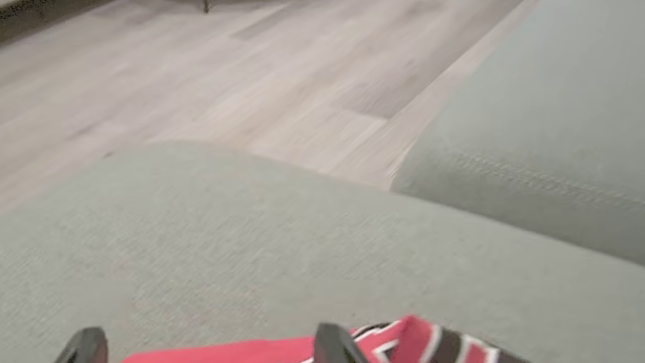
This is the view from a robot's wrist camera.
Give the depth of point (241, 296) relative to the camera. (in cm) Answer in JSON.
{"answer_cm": 31.8}
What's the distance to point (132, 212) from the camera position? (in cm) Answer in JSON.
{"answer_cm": 40.8}
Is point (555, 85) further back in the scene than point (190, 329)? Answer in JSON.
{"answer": true}
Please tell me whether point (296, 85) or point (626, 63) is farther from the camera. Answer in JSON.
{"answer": "point (296, 85)"}
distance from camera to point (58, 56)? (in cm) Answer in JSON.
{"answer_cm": 180.1}
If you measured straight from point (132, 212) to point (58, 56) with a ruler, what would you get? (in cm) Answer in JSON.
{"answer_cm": 166.9}
